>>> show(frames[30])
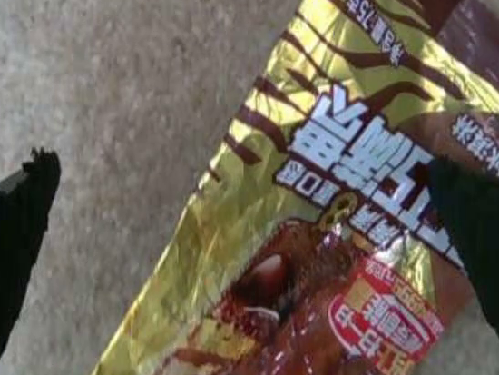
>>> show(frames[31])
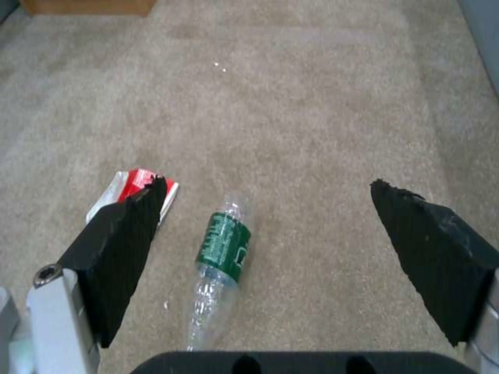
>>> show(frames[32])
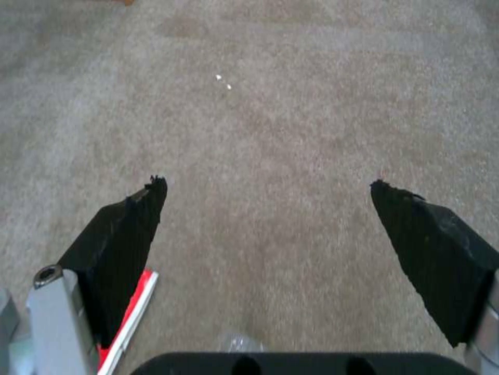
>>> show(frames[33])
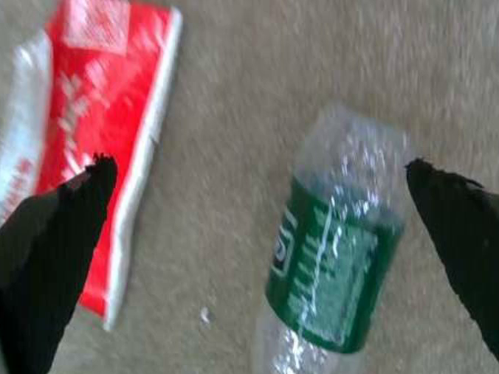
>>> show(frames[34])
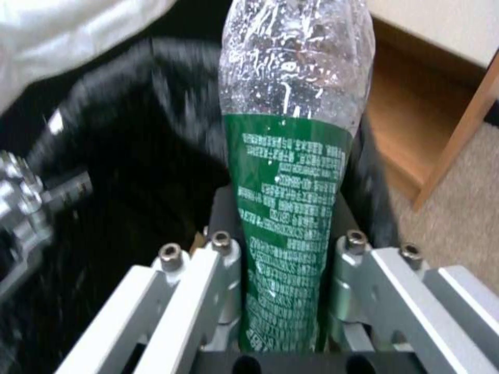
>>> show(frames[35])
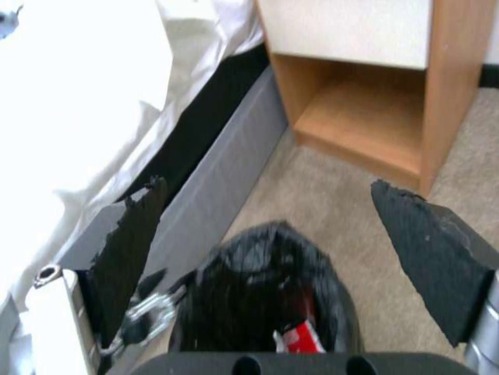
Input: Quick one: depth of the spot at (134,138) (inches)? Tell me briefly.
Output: Maybe 20.4 inches.
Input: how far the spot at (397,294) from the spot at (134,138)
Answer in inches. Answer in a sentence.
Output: It comes to 23.9 inches.
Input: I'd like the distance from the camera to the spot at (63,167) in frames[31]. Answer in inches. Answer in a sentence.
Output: It's about 18.9 inches away.
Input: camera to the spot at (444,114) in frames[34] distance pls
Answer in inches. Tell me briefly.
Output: Approximately 23.9 inches.
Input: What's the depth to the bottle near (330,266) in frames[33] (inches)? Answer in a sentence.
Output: The depth is 6.8 inches.
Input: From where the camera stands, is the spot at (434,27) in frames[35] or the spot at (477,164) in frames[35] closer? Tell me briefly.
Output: The spot at (434,27) in frames[35].
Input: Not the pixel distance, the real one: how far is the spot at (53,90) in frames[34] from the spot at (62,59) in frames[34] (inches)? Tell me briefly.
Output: About 2.6 inches apart.
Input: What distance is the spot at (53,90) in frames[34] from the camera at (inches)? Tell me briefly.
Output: Looks like 16.2 inches.
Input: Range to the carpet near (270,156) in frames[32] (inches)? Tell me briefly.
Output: About 13.9 inches from the camera.
